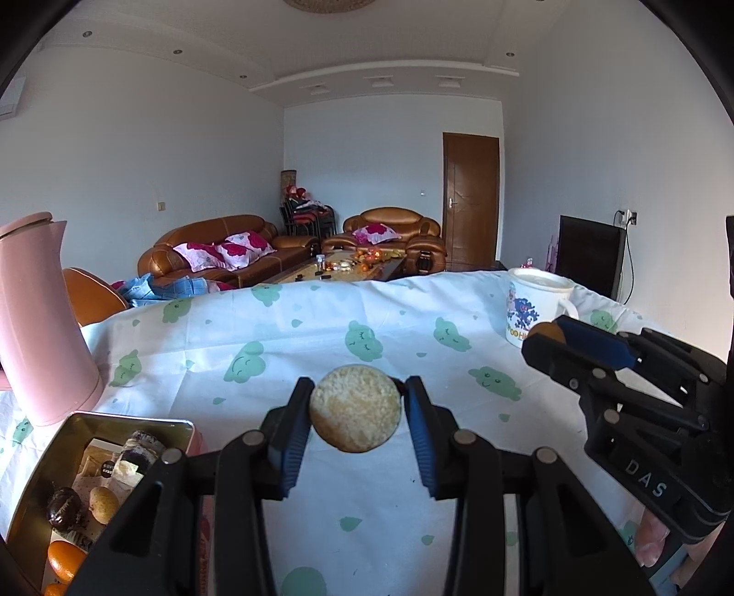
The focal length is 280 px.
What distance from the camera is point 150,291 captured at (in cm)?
101.8

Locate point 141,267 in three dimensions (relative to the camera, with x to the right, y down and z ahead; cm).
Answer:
(-192.0, -40.6, 191.2)

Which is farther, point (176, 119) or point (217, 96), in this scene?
point (217, 96)

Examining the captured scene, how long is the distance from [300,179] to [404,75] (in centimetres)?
237.1

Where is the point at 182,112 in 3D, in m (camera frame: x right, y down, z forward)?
(-1.922, -2.195, 1.990)

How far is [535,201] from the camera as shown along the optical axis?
2515mm

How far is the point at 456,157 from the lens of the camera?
3534 millimetres

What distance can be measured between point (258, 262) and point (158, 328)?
2428 mm

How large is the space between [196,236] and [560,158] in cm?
356.5

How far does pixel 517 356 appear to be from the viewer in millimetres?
315

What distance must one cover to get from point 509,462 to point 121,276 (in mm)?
2767

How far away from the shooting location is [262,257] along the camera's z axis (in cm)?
272.5

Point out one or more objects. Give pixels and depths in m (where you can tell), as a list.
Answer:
- tablecloth (321,330): 0.356 m
- open tin (55,454)
- pink kettle (38,321)

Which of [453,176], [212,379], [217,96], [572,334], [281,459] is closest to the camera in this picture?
[281,459]

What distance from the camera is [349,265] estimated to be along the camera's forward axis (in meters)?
2.025

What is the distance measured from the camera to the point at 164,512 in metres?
0.041

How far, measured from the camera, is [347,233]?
3.729 metres

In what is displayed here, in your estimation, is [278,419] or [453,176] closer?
[278,419]
